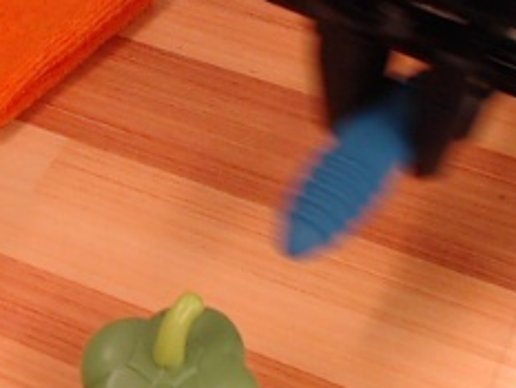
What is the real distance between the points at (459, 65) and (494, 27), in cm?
1.5
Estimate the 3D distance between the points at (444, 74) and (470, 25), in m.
0.015
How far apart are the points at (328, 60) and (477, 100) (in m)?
0.045
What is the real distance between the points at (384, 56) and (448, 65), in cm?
4.2
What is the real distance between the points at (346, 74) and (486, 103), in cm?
4.4
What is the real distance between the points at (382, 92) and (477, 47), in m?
0.057
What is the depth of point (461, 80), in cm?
37.5
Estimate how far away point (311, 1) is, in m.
0.405
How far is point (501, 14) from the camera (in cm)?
36.0
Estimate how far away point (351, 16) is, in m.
0.389
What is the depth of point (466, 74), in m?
0.372
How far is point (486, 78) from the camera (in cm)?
37.9
